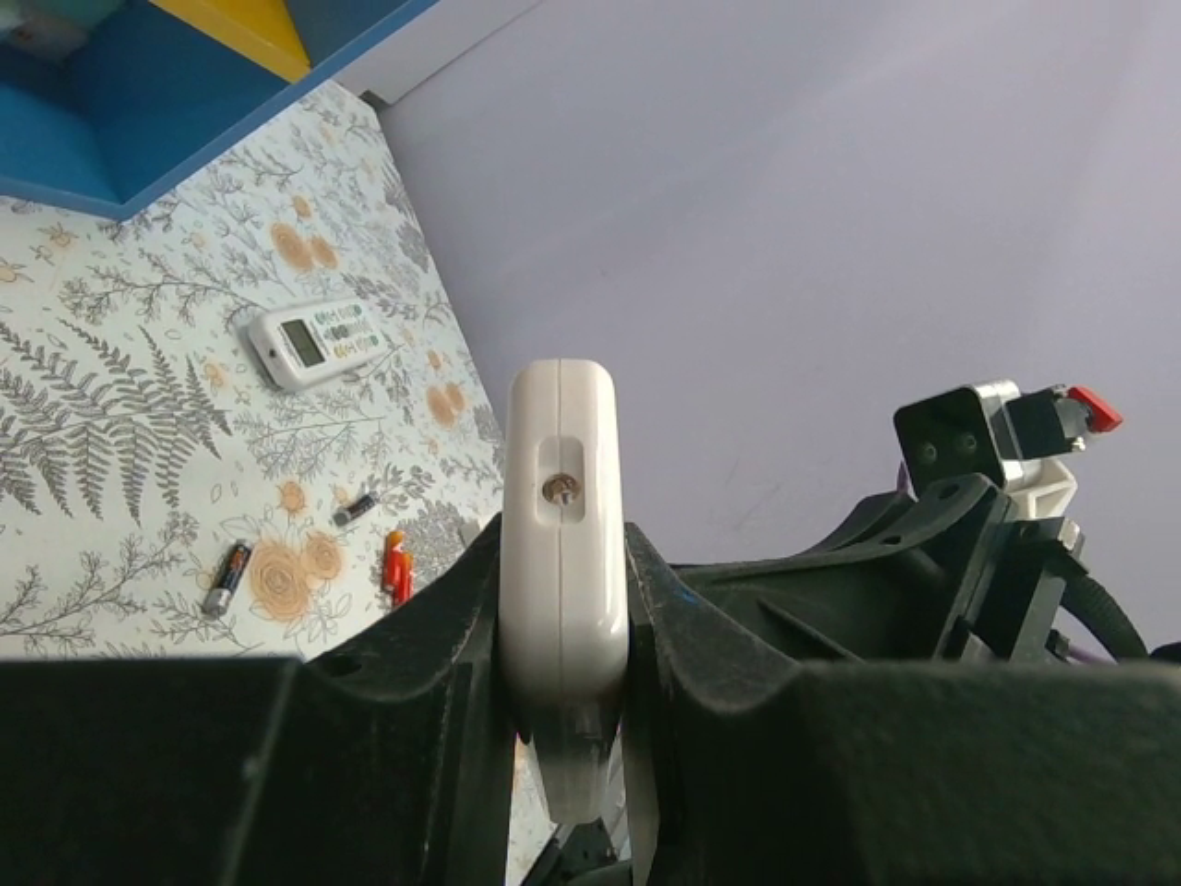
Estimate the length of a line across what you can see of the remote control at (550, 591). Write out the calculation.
Physical size ≈ 1.6 cm
Endpoints: (499, 591), (626, 591)
Size in pixels = 626 - 499 = 127 px
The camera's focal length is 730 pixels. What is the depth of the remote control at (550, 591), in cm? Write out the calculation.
Depth = focal length · physical size / size in pixels = 730 · 1.6 / 127 = 9.2 cm
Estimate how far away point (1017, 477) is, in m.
0.250
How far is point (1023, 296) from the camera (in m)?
0.645
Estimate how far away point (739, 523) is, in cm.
72.8
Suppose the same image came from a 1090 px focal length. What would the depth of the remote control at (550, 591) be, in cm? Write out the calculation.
Depth = focal length · physical size / size in pixels = 1090 · 1.6 / 127 = 13.7 cm
